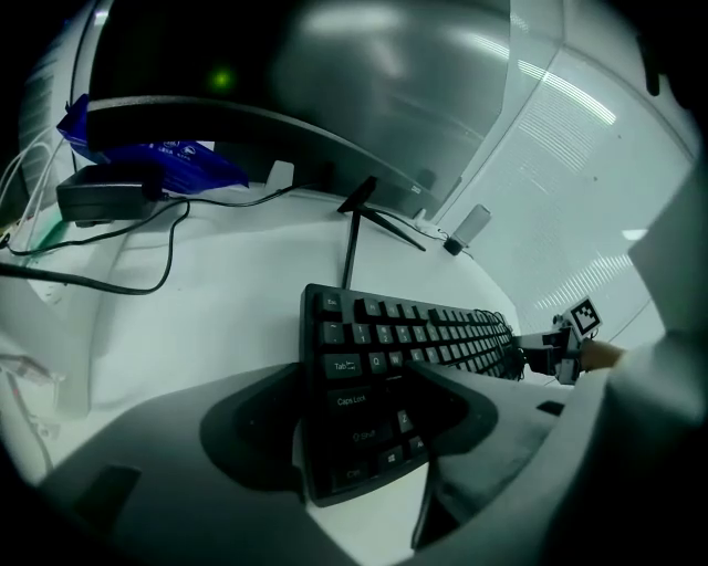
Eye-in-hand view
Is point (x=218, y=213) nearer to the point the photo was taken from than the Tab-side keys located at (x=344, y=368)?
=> Nope.
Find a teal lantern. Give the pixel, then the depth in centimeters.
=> Not in frame.
